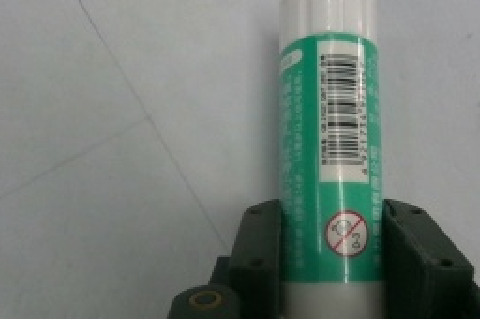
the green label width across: 1.9 cm
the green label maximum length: 4.7 cm
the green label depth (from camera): 7.6 cm
